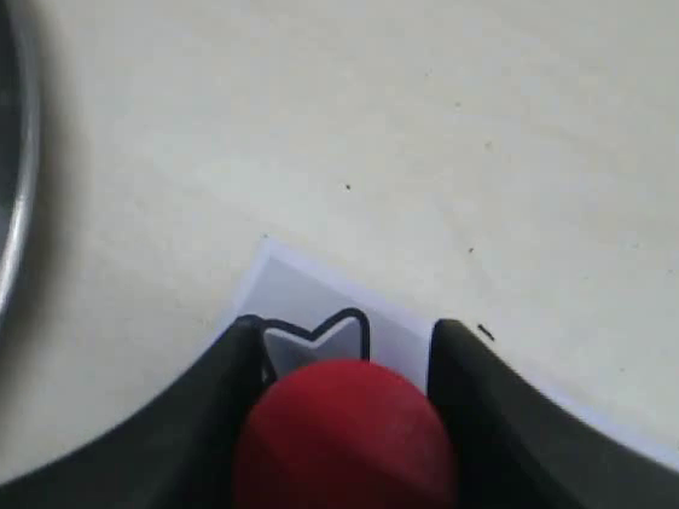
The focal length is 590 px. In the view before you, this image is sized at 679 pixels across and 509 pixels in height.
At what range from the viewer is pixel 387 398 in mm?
94

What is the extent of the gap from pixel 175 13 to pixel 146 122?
3.4 cm

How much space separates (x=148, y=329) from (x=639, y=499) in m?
0.120

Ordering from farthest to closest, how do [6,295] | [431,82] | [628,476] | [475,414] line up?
1. [431,82]
2. [6,295]
3. [475,414]
4. [628,476]

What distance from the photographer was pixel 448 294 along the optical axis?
0.152 meters

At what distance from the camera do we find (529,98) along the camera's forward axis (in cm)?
16.2

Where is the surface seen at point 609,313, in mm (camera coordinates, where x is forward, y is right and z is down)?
(151, 67, 14)

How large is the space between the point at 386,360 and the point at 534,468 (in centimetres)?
8.2

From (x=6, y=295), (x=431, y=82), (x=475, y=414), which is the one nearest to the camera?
(x=475, y=414)

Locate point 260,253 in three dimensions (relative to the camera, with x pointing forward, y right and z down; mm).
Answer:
(155, -21, 0)

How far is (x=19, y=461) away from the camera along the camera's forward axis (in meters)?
0.146

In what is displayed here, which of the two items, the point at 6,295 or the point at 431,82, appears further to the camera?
the point at 431,82

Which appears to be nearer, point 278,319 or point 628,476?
point 628,476

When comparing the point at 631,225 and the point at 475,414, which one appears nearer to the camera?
the point at 475,414

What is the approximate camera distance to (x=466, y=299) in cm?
15.2

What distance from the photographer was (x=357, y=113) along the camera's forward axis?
0.162m

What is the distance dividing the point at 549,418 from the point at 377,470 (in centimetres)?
2.5

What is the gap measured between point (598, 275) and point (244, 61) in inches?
4.33

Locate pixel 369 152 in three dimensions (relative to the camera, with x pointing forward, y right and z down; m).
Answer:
(0.159, 0.008, -0.027)

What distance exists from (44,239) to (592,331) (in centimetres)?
14.2

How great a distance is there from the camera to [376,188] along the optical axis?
0.158 m

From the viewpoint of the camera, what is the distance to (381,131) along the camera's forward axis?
161mm

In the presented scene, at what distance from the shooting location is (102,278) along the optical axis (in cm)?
15.4
